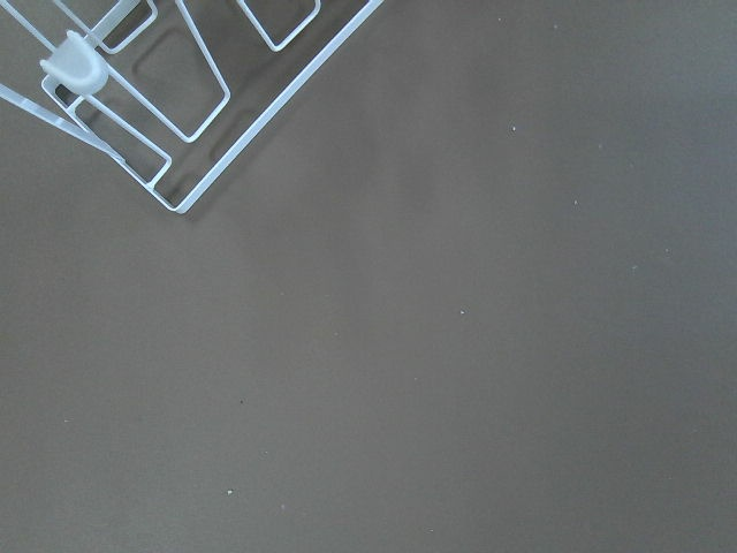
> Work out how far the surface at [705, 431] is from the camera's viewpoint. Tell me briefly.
Roughly 0.362 m from the viewpoint.
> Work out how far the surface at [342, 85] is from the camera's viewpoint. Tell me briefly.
Roughly 0.375 m from the viewpoint.
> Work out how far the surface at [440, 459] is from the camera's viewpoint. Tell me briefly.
Roughly 0.367 m from the viewpoint.
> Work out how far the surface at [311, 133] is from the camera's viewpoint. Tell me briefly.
Roughly 0.374 m from the viewpoint.
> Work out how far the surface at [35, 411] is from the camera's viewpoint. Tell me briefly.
Roughly 0.375 m from the viewpoint.
